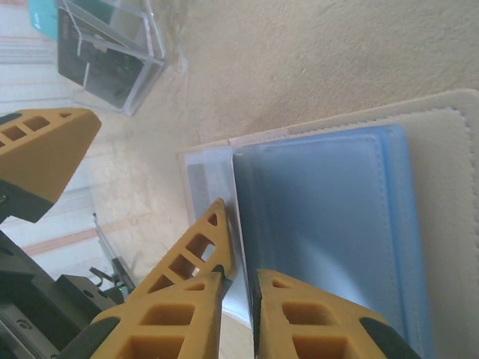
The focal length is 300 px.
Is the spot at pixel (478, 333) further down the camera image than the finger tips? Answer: Yes
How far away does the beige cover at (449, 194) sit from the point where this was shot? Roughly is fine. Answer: About 3 inches
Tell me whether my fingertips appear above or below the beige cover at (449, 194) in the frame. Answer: Below
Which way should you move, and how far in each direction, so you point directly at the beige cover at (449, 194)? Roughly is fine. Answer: 2 inches right, then 1 inch up
